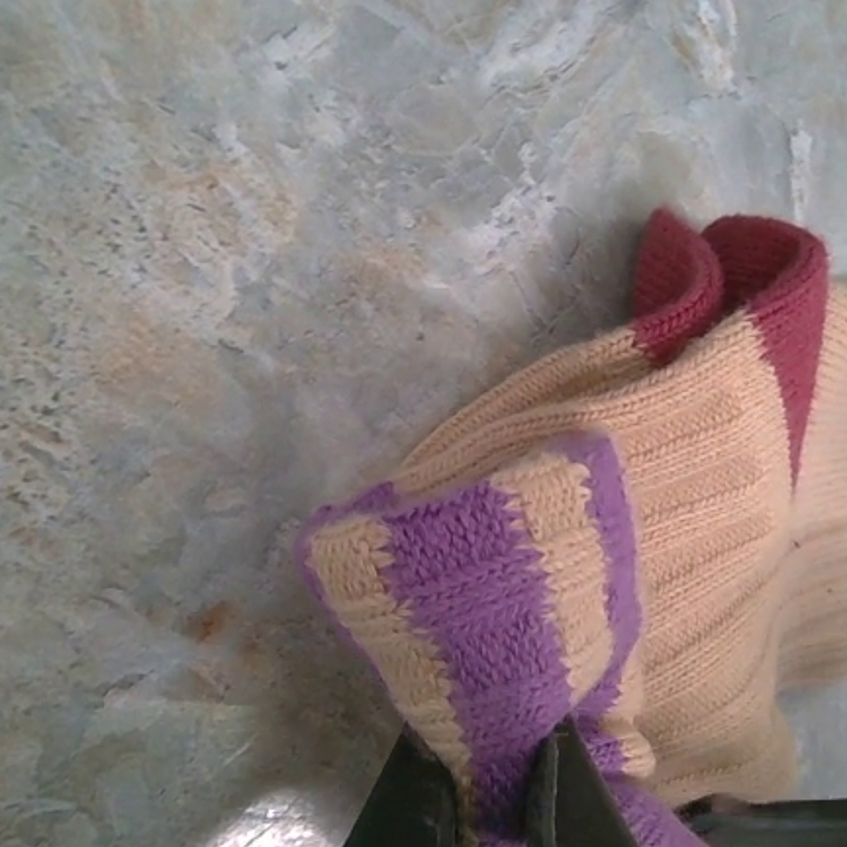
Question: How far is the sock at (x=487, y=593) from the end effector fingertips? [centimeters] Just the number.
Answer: 3.0

